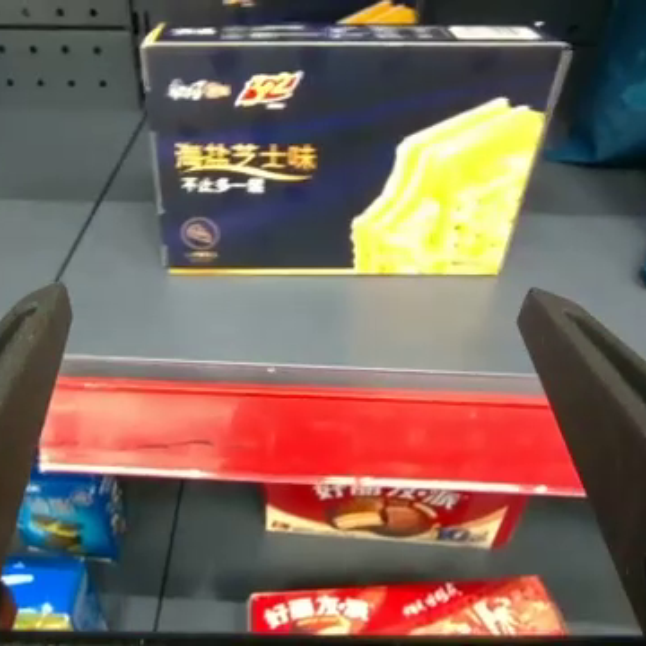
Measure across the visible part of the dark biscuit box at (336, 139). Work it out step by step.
Actual size ~ 17.3 cm
Edges: (151, 139), (542, 139)
Size in pixels = 542 - 151 = 391 px
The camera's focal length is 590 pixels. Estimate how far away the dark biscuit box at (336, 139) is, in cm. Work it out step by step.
Distance from the camera = focal length * actual size / size in pixels = 590 * 17.3 / 391 = 26.1 cm
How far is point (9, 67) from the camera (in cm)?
46.2
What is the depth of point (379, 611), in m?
0.474
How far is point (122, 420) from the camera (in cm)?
25.6
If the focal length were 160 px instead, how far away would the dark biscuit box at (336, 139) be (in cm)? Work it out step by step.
Distance from the camera = focal length * actual size / size in pixels = 160 * 17.3 / 391 = 7.1 cm
